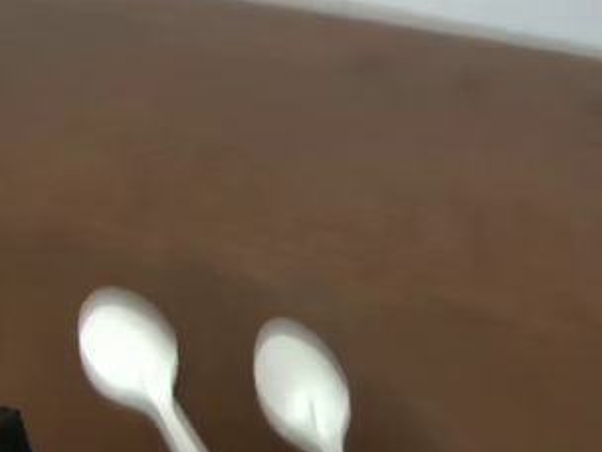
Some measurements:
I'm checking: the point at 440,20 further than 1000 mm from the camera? no
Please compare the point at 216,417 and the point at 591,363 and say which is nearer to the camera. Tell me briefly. Should be the point at 216,417.
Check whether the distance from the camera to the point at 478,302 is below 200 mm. no
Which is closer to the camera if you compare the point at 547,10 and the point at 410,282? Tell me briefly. I'd say the point at 410,282.
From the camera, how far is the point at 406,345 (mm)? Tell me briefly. About 301 mm from the camera.
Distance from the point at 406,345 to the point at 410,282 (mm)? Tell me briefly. ~42 mm
